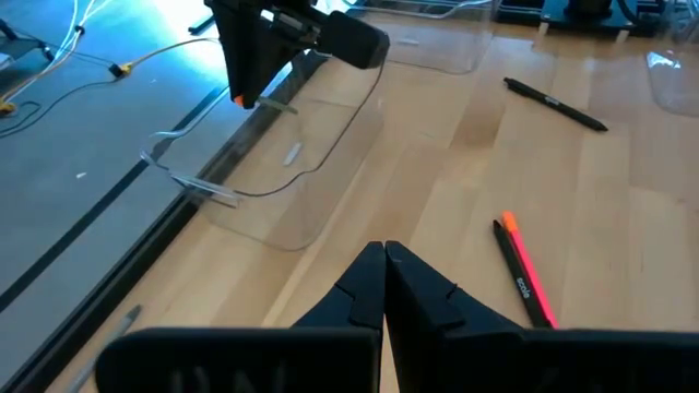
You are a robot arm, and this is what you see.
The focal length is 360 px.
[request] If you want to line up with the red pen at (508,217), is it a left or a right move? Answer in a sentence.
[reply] With the gripper as reference, the red pen at (508,217) sits to the right.
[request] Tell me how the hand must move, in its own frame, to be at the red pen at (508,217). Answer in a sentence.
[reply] In the gripper's own frame, the offset from the fingertips to the red pen at (508,217) is 14.4 cm right, 8.1 cm down and 22.8 cm forward.
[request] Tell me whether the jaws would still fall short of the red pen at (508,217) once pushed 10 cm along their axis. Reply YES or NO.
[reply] YES
